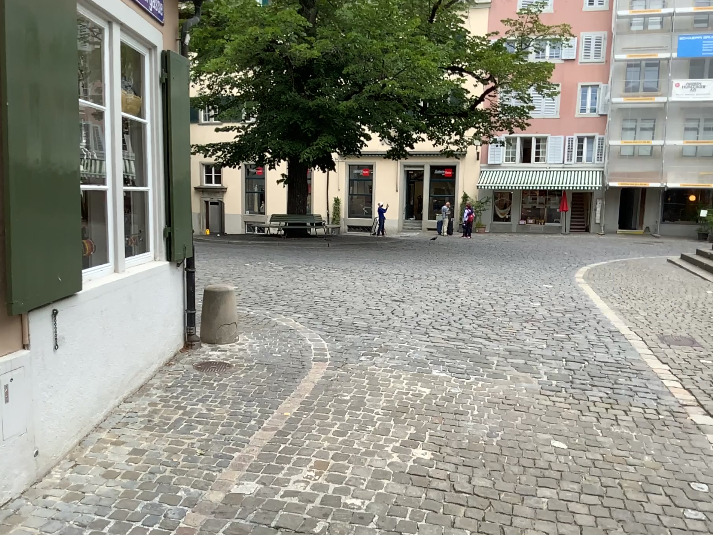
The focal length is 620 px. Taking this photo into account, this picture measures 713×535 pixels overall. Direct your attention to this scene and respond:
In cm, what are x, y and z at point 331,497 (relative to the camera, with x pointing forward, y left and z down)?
(292, 12, 108)

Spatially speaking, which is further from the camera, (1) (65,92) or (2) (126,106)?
(2) (126,106)

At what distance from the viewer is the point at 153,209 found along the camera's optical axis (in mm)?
4470

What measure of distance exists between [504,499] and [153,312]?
2.66 m

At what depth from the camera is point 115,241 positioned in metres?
3.93

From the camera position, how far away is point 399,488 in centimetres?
304

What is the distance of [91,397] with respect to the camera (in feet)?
11.0

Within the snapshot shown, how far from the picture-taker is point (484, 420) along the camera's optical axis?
4.06 m

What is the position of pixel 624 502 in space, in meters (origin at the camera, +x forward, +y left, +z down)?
(3.04, -1.31, 1.14)

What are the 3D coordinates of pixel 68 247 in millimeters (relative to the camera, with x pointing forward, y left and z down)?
(3034, 1408, -96)

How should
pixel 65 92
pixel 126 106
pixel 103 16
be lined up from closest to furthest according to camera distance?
pixel 65 92 < pixel 103 16 < pixel 126 106

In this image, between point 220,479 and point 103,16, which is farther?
point 103,16

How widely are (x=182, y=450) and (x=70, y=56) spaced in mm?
2021

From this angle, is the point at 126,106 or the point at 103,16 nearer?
the point at 103,16

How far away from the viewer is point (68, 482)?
9.32ft

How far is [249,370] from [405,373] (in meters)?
1.22

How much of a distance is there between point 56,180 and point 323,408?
7.05 ft

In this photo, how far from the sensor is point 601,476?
332cm

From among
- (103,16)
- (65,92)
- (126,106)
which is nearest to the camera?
(65,92)

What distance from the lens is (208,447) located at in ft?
11.0

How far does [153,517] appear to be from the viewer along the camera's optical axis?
2.63 m

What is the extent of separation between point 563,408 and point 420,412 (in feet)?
3.48

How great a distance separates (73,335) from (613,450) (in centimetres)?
310
